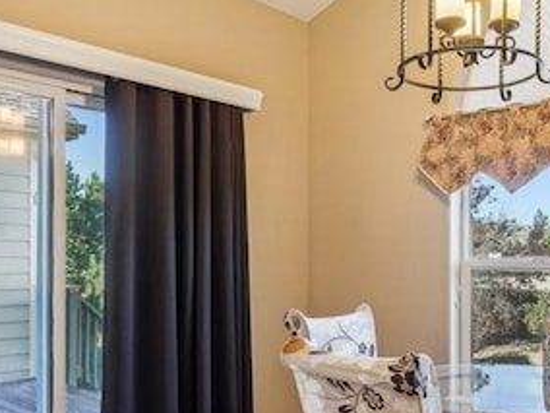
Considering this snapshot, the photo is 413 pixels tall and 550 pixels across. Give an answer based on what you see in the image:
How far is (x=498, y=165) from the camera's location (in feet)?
10.1

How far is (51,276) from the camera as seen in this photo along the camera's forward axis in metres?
3.08

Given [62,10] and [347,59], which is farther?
[347,59]

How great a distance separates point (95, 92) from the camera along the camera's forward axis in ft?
10.7

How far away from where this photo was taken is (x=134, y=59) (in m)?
3.19

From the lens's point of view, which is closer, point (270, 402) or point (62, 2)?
point (62, 2)

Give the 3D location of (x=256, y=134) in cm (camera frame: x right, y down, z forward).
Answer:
(-9, -43, 390)

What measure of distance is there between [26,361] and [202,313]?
0.86 meters

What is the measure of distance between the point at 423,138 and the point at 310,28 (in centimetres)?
125

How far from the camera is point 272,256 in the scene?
154 inches

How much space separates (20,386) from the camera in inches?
120

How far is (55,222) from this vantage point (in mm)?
3103

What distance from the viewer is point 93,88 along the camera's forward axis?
10.7 feet

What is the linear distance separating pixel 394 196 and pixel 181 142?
1240mm

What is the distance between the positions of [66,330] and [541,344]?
2.41 meters

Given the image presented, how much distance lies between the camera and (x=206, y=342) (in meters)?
3.28

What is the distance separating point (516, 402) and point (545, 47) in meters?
1.89

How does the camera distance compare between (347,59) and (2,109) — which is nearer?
(2,109)

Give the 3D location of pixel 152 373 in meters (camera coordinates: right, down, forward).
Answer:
(-0.61, 0.85, 3.11)

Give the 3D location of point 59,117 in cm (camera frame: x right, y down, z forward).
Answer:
(-100, -40, 316)

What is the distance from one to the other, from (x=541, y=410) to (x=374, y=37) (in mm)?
2562
